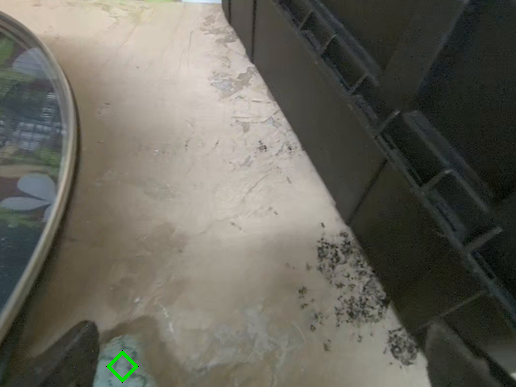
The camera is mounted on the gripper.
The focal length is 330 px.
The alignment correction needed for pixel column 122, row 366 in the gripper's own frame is 2.6in to the left and 2.7in down.
